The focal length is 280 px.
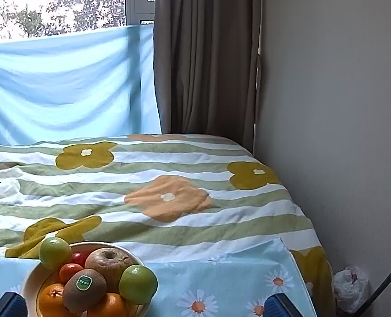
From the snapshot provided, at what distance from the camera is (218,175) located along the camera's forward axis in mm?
1131

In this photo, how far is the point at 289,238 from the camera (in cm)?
77.7

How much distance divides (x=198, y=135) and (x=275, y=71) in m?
0.533

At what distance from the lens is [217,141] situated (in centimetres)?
146.9

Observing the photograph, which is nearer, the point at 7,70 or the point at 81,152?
the point at 81,152

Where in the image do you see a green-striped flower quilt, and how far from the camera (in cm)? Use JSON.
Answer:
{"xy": [96, 188], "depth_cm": 96.8}

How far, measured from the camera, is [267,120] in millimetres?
1468

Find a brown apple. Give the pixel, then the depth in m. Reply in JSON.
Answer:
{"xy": [109, 262], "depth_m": 0.358}

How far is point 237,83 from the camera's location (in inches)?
61.03

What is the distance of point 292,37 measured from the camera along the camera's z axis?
1156 millimetres

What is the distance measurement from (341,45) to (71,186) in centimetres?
113.5

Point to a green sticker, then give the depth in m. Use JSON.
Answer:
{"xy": [84, 281], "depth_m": 0.307}

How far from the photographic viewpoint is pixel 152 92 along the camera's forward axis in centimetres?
161.8

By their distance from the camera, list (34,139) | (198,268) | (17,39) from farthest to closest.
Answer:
(34,139)
(17,39)
(198,268)

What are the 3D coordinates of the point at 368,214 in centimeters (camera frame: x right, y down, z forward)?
(57.8, 14.5, 78.5)

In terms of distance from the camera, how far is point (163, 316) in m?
0.360

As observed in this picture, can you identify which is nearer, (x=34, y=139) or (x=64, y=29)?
(x=64, y=29)

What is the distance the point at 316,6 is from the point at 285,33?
0.846 ft

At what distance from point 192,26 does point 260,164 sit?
2.582 ft

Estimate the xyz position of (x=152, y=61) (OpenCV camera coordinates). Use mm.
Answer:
(-210, -537, 1465)
